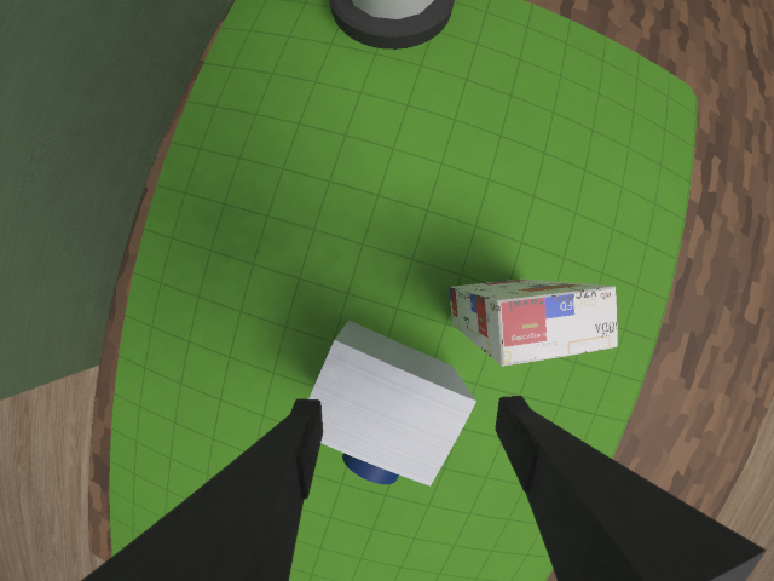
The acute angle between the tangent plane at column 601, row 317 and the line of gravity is 90°.
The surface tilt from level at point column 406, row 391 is 0°.
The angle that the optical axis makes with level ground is 87°.
